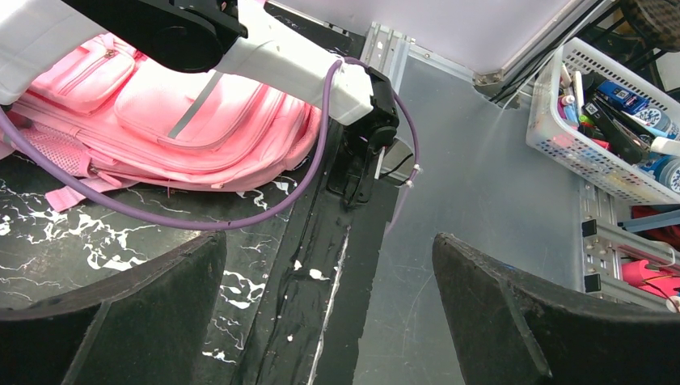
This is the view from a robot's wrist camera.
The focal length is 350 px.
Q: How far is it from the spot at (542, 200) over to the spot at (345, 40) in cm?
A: 48.8 centimeters
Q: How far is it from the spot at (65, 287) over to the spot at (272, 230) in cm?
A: 25.3 centimeters
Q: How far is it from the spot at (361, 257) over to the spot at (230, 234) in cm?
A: 19.1 centimeters
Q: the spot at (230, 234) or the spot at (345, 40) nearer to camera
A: the spot at (230, 234)
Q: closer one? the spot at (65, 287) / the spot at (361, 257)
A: the spot at (65, 287)
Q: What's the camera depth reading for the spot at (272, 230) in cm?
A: 49.6 centimeters
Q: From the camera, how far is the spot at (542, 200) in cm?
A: 67.0 centimeters
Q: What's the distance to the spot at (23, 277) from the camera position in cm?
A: 38.8 centimeters
